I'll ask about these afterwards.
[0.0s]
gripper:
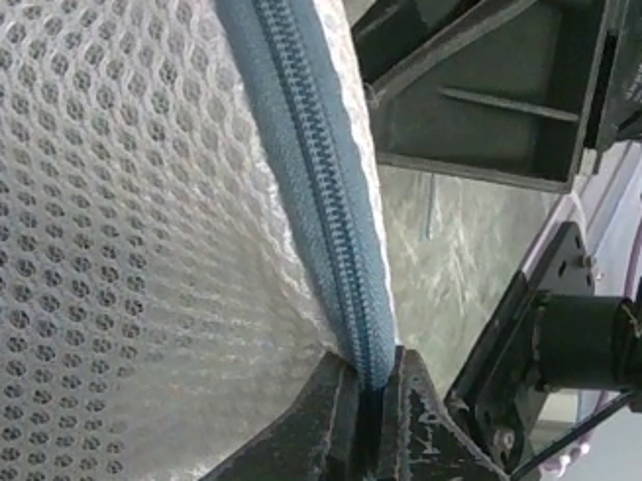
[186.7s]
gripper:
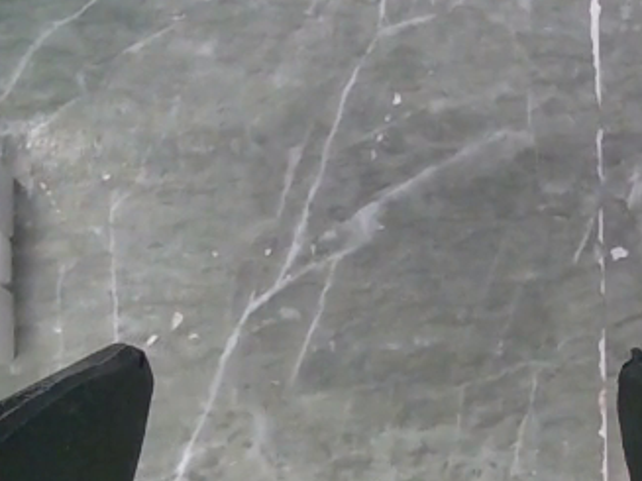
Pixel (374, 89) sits 0.405 metres from the camera.
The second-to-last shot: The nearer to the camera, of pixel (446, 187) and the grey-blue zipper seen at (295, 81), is the grey-blue zipper seen at (295, 81).
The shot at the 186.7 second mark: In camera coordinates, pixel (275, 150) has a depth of 0.395 metres.
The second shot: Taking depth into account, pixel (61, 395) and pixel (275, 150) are 0.285 metres apart.
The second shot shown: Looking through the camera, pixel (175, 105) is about 0.398 metres away.
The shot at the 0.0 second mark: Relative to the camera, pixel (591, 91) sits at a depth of 0.262 metres.
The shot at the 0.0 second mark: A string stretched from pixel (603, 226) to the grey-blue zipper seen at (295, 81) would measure 0.615 metres.
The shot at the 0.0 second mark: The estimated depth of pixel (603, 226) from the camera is 0.678 metres.
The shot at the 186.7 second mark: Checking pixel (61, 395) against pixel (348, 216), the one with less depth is pixel (61, 395).
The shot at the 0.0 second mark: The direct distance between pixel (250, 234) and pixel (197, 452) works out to 0.045 metres.
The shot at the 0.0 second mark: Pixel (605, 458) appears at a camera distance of 0.678 metres.
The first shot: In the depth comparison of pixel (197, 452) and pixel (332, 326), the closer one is pixel (332, 326).
